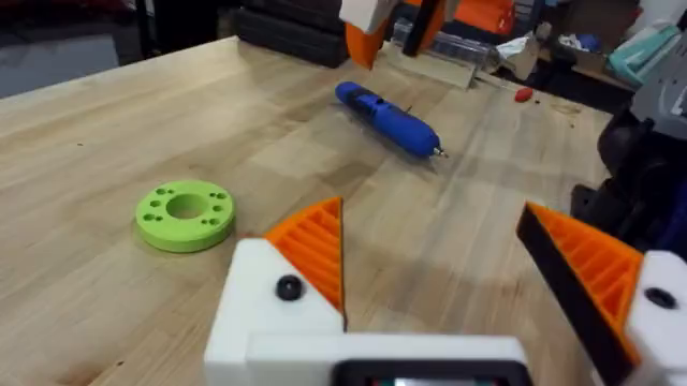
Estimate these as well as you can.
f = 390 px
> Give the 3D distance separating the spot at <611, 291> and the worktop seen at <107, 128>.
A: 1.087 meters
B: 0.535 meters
B
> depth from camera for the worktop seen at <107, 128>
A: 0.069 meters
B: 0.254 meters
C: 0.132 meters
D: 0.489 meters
D
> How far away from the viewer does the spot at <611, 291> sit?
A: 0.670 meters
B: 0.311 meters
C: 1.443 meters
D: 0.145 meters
D
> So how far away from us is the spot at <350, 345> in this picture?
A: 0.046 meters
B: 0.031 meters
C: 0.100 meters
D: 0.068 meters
C
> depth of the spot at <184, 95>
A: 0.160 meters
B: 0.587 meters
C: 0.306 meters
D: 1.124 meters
B
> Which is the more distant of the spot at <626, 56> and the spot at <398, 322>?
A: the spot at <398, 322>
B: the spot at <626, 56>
B
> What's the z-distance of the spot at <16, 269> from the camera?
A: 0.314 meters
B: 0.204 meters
A
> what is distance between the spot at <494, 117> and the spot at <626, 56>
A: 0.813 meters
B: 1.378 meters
B
